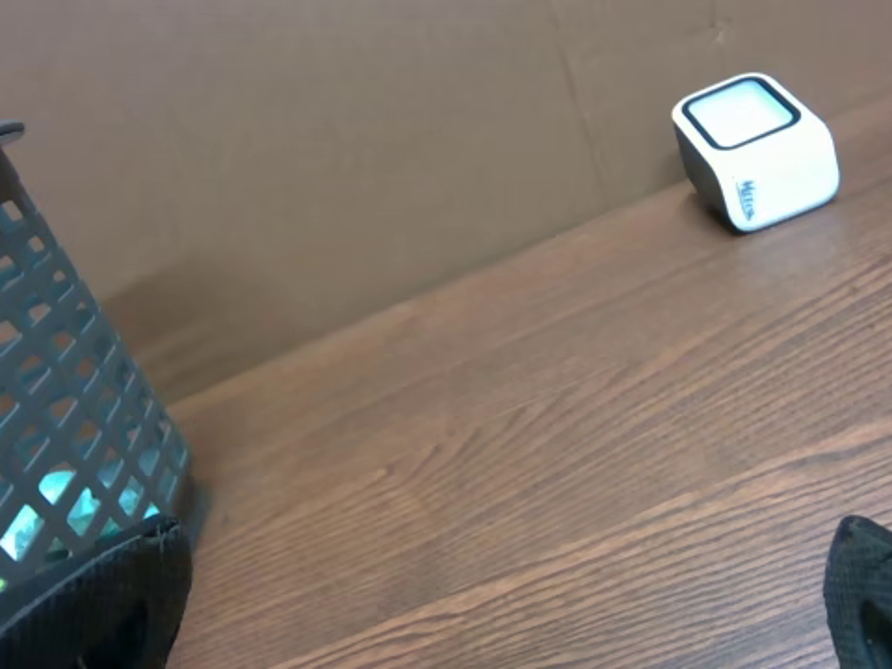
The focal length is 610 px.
Looking at the image, how far left or right of the fingertips is the grey basket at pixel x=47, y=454?
Answer:
0.218 m to the left
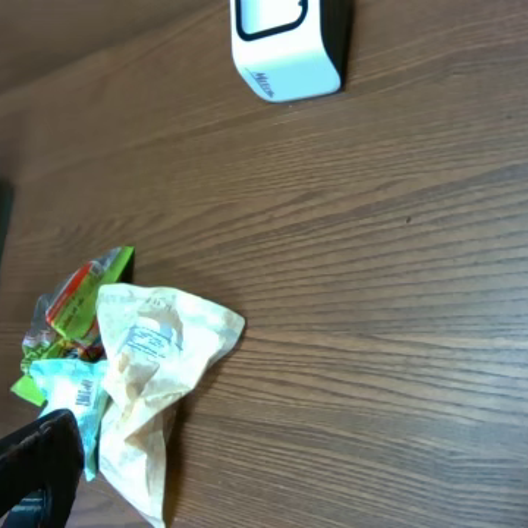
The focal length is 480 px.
Looking at the image, how far left or right of the fingertips is the pale mint packet?
Answer:
0.217 m to the left
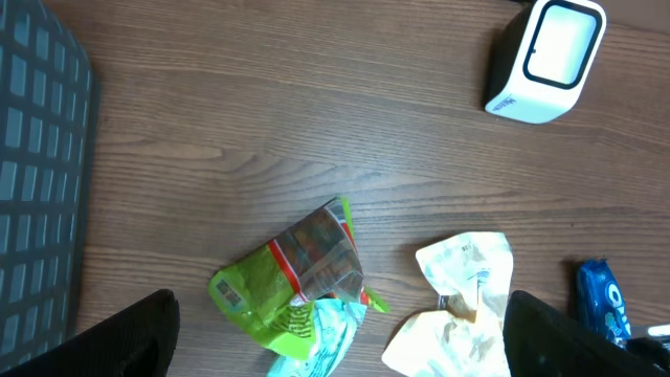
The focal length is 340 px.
Looking at the image, how far left or right of the fingertips is the grey basket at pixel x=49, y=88?
Answer:
0.233 m to the left
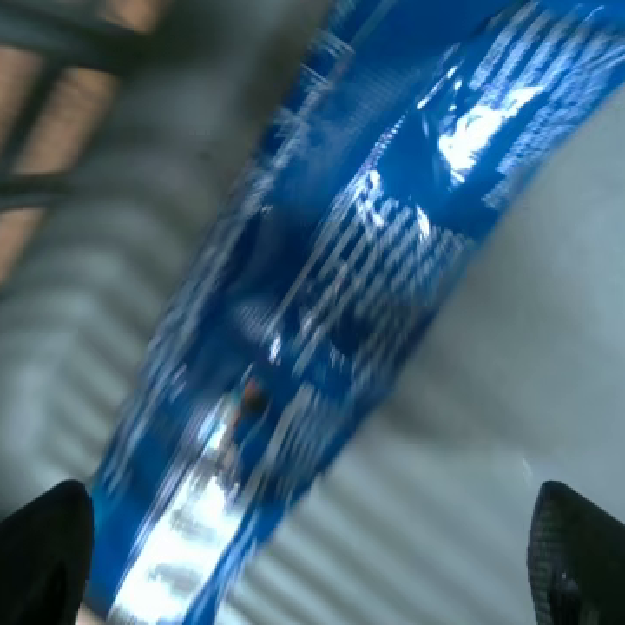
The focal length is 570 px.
Looking at the image, how far left or right of the fingertips is the blue packet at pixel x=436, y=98?
Answer:
0.029 m to the right
